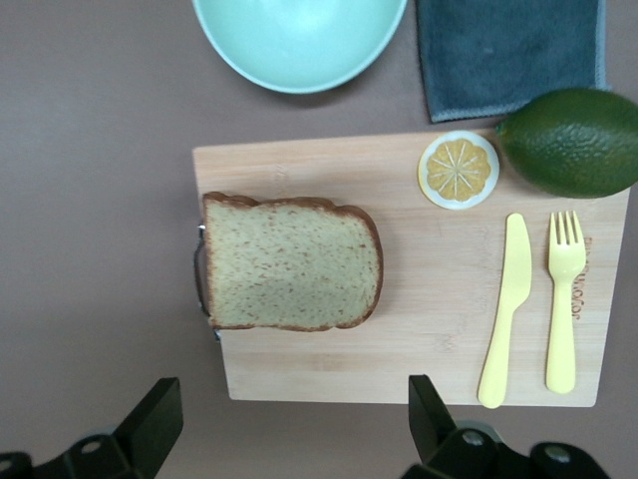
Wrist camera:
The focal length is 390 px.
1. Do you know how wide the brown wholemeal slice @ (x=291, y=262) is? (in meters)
0.143 meters
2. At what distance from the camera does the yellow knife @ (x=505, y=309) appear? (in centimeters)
31.2 centimeters
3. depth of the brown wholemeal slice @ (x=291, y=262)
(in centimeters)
31.1 centimeters
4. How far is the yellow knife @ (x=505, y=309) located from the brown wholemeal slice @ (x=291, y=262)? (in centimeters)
17.8 centimeters
